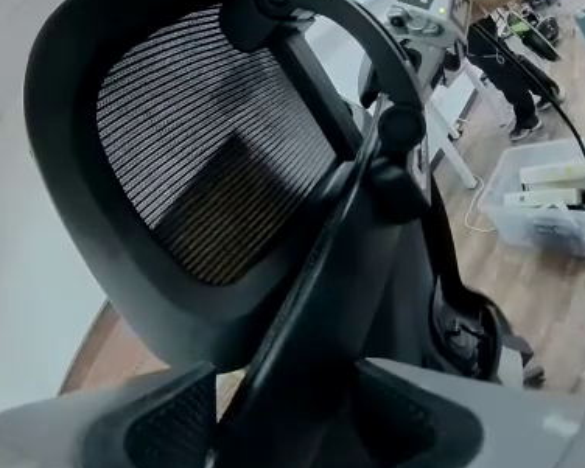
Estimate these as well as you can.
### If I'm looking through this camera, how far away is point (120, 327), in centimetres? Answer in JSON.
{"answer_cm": 139.4}

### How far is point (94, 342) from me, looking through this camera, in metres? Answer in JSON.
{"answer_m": 1.305}

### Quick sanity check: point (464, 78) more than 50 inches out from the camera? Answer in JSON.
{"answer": true}

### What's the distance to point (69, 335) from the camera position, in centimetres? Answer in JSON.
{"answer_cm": 118.4}

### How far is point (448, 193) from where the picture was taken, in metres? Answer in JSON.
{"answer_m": 1.492}

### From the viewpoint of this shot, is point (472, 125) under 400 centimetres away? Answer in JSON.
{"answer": true}

